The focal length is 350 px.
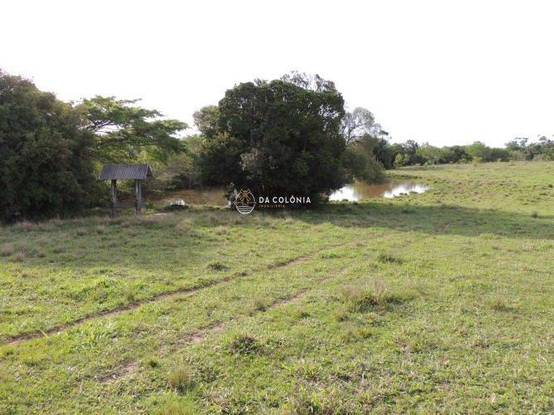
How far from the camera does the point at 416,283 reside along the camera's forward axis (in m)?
7.72

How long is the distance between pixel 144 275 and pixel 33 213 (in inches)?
552

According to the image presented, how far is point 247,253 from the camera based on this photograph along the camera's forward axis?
1102 centimetres

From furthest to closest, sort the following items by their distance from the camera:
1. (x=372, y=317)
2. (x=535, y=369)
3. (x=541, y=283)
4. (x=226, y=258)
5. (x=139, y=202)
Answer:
(x=139, y=202) > (x=226, y=258) > (x=541, y=283) > (x=372, y=317) > (x=535, y=369)

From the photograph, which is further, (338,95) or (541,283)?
(338,95)

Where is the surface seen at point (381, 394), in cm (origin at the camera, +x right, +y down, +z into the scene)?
(119, 213, 403)

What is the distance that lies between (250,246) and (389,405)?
28.0 feet

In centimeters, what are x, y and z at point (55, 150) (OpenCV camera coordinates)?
(-1090, -280, 1745)

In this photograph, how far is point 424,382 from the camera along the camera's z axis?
4262 mm

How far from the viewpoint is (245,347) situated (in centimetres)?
503

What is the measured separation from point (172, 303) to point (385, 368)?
399cm

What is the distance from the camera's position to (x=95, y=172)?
2456 cm

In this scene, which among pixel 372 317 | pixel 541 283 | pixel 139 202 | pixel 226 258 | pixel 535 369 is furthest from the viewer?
pixel 139 202

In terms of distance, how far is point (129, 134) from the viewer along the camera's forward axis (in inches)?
1013

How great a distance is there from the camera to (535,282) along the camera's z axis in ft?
26.2

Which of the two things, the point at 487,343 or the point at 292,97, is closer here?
the point at 487,343

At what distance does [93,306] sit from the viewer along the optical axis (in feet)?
21.4

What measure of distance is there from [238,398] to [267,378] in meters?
0.50

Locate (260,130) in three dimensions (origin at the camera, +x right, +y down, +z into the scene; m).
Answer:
(-0.99, -4.57, 21.12)

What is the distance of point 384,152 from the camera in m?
66.1

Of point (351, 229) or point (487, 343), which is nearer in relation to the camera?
point (487, 343)

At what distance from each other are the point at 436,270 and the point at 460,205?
725 inches

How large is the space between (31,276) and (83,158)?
13598mm
